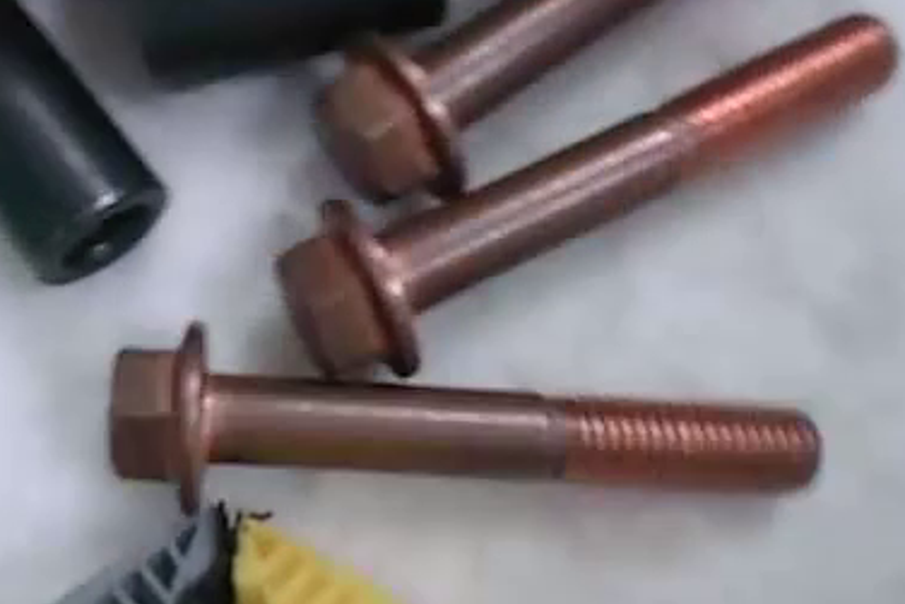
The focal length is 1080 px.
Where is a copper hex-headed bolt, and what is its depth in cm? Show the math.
Position in the image: (181, 415)
Opposite edges: (110, 419), (678, 403)
Apparent size = sqrt((678 - 110)**2 + (419 - 403)**2) = 568 px
Actual size ~ 7.9 cm
Depth = focal length * actual size / apparent size = 1080 * 7.9 / 568 = 15.0 cm
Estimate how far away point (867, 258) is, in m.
0.163
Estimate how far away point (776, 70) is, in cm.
15.8
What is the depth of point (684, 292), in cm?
16.4
